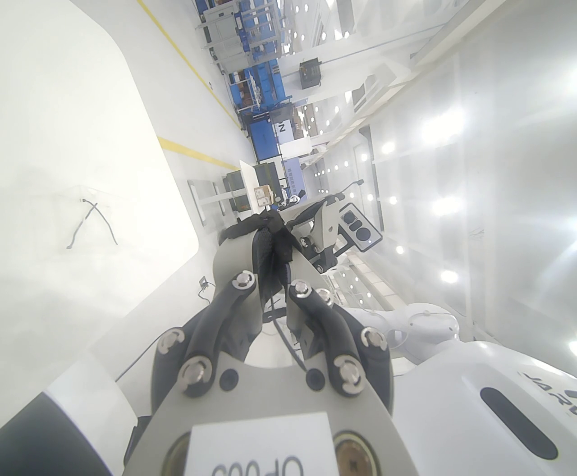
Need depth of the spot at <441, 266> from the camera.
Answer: Approximately 409.9 cm.
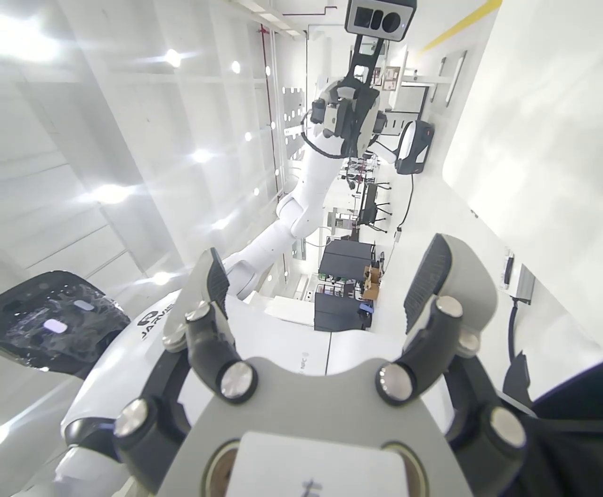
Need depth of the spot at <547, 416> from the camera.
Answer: Approximately 50.8 cm.
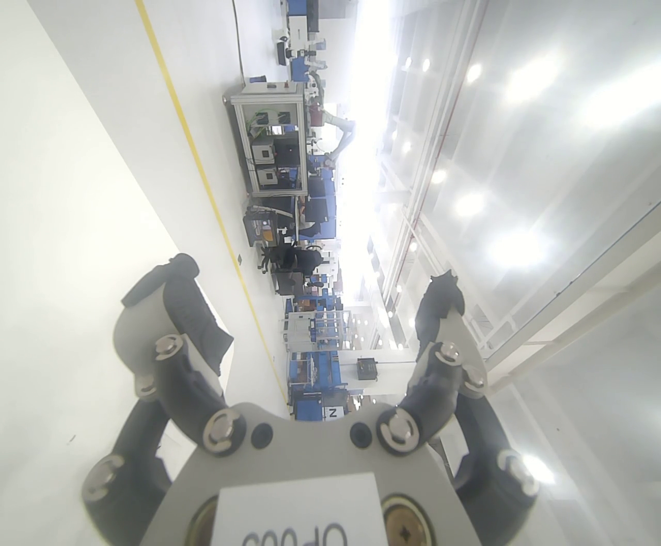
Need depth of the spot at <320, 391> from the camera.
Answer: Approximately 657.4 cm.
